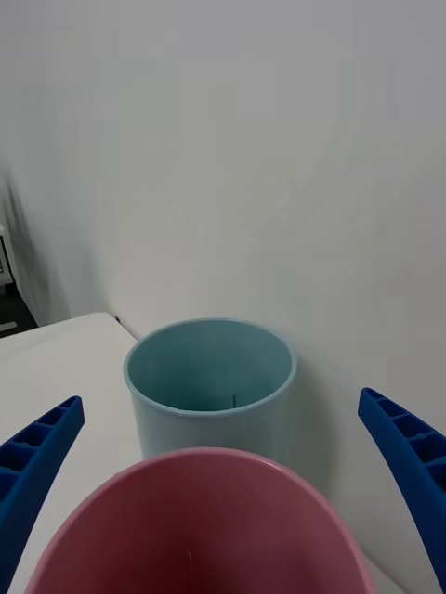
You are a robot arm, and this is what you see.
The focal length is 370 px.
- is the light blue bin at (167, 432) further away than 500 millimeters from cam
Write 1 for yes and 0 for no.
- 0
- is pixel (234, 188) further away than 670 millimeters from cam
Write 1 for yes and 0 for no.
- 0
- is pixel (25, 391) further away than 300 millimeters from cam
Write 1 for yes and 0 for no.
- 1
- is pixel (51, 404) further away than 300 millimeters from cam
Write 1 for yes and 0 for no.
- 1
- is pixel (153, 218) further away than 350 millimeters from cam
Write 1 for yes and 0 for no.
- 1
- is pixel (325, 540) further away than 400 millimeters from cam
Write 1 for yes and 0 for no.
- 0
